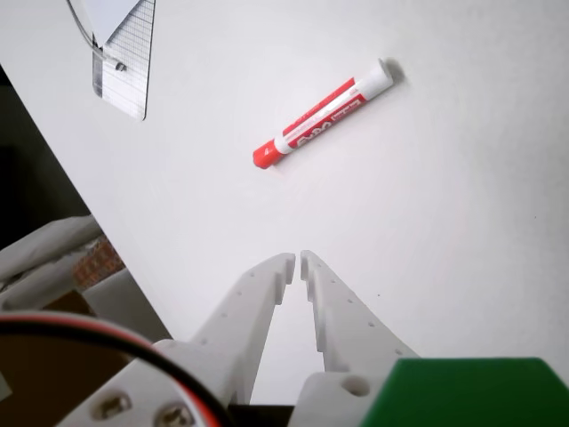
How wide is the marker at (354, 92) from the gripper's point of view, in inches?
approximately 0.6 inches
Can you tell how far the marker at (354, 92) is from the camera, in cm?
approximately 18.8 centimeters
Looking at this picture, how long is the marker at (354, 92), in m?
approximately 0.111 meters
